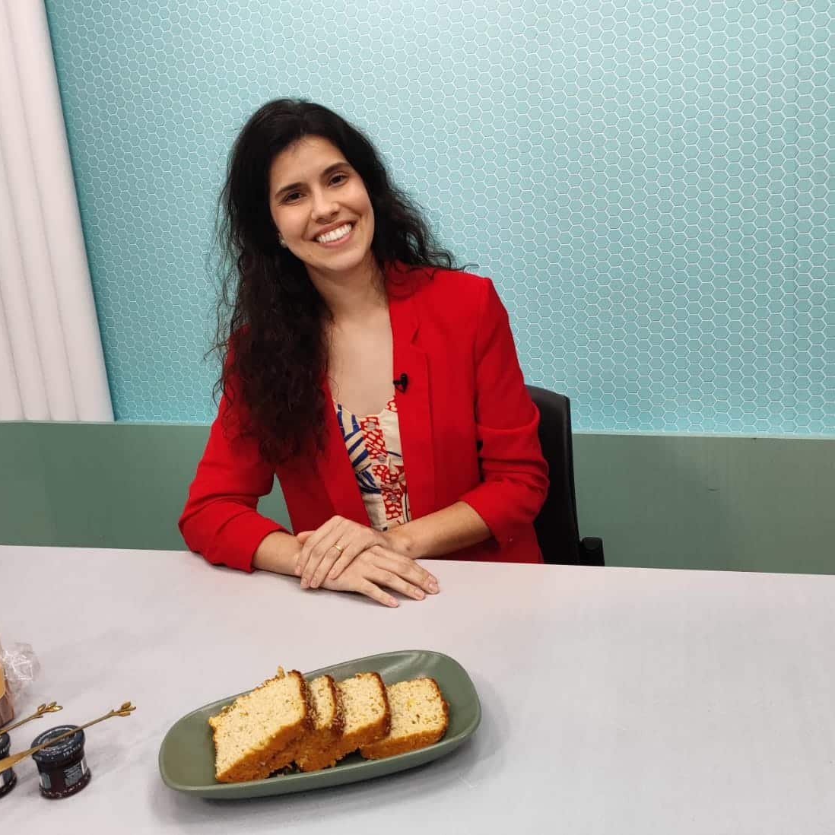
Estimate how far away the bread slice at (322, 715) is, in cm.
106.0
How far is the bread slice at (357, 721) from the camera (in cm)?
107.9
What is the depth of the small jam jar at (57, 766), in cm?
106.0
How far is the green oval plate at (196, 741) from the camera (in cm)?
107.4
